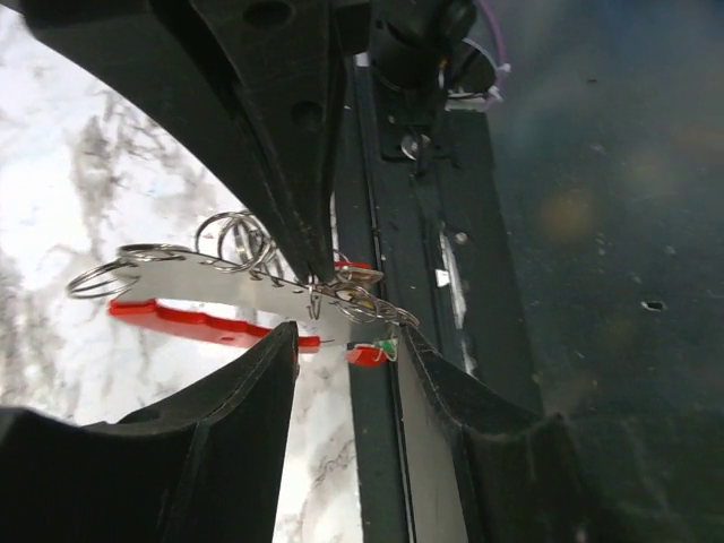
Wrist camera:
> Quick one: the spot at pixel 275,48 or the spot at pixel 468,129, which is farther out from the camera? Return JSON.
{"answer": "spot at pixel 468,129"}
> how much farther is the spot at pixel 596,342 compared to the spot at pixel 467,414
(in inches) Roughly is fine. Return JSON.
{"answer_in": 13}
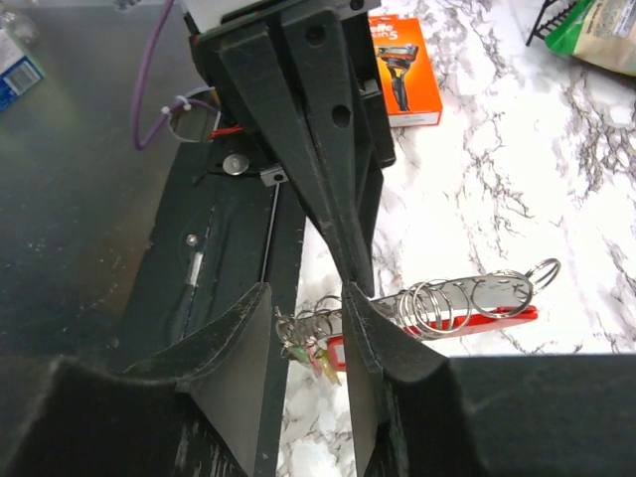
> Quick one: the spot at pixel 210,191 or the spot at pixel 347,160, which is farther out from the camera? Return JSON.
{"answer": "spot at pixel 210,191"}
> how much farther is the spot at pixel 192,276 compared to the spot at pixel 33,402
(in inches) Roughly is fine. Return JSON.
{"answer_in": 14}
